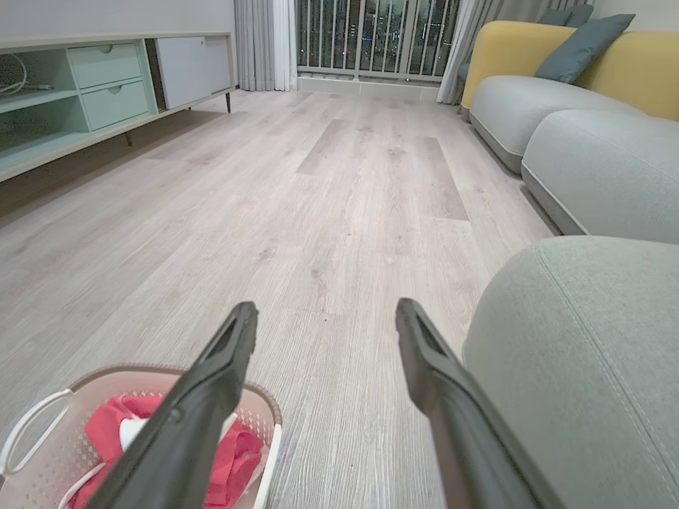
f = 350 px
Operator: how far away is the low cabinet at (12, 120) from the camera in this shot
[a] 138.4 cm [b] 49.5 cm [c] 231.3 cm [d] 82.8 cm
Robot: a
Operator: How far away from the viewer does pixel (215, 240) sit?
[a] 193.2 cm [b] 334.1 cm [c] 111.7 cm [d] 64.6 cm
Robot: c
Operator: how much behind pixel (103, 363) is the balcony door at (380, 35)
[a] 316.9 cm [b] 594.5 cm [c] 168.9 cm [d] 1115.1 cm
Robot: a
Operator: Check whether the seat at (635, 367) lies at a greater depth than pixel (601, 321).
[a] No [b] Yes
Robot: a
